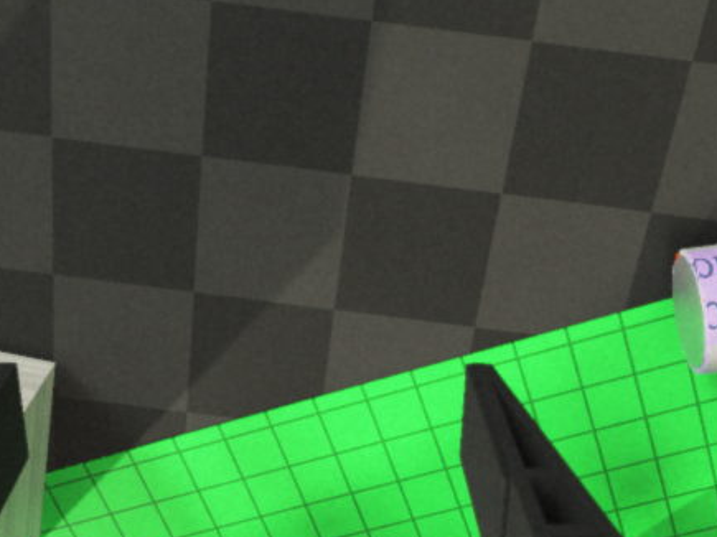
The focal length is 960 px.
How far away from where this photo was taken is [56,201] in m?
0.168

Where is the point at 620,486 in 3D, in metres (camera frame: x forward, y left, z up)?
(0.189, -0.051, -0.043)

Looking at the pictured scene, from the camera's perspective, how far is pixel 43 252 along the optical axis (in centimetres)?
17.2

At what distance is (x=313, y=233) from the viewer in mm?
170

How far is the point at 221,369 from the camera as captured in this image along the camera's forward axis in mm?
181

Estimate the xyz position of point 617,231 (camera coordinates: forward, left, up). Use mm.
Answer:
(168, -45, 6)

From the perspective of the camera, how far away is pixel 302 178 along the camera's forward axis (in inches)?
6.52

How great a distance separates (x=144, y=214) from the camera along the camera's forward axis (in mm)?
169

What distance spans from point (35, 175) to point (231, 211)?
35 mm

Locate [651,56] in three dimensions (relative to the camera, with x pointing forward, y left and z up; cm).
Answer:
(15.6, -4.7, 3.4)

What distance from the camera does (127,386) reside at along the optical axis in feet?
0.600

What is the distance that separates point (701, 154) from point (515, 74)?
0.034 meters

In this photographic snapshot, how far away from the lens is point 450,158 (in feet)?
0.537

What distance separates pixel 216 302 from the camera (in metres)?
0.175
